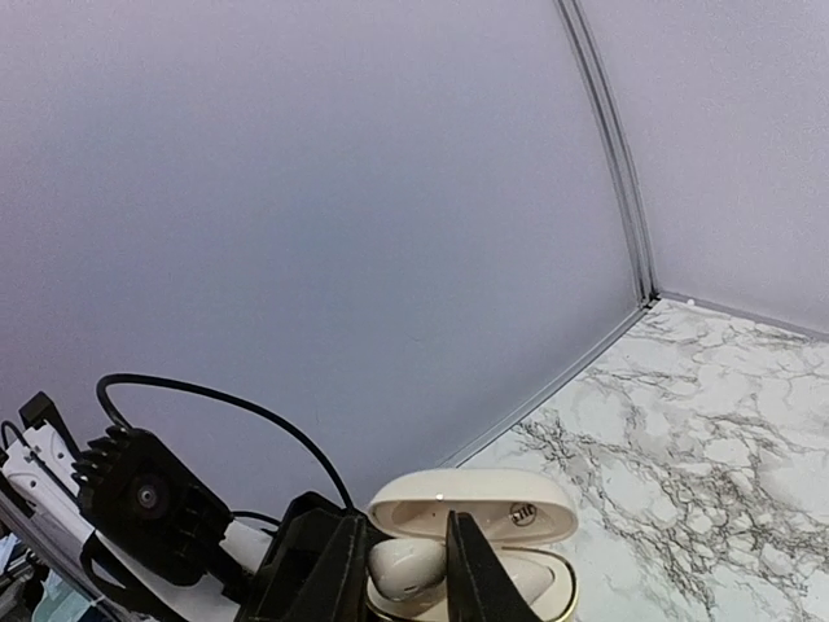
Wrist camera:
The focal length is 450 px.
Query: Are the gripper fingertips closer than 40 mm to the charging case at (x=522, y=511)?
Result: yep
Query: How far is the tiny white rounded plastic earbud at (x=407, y=566) from the end of the gripper fingers? Report lengths in mm. Just the number.
Result: 9
